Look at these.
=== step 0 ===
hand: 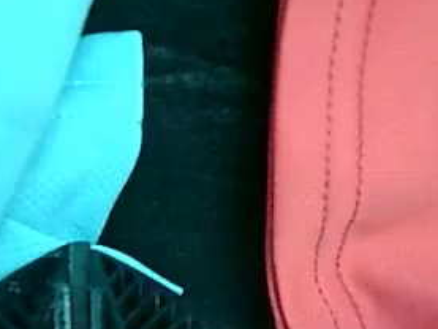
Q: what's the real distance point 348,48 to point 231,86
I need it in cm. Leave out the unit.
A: 2.6
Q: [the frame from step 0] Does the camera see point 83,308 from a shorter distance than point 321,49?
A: Yes.
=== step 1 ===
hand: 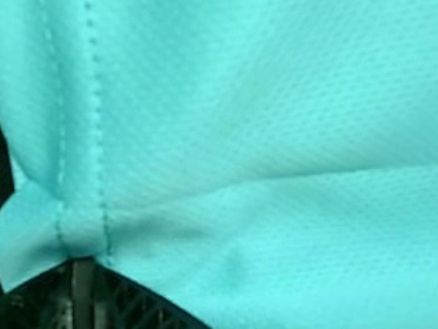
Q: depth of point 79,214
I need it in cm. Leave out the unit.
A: 11.1
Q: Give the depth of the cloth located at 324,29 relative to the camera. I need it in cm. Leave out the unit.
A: 11.2
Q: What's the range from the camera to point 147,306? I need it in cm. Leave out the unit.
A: 11.0
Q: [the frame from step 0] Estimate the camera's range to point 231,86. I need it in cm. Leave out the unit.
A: 15.9
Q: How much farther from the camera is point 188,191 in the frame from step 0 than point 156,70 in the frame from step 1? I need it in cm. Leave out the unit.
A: 5.7
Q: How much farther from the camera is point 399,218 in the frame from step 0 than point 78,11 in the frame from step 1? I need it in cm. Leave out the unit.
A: 6.1
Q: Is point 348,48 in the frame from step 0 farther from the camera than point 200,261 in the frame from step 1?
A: Yes.
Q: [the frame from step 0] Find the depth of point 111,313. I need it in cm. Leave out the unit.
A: 11.2
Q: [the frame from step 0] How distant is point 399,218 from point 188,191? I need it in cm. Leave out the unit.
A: 4.8
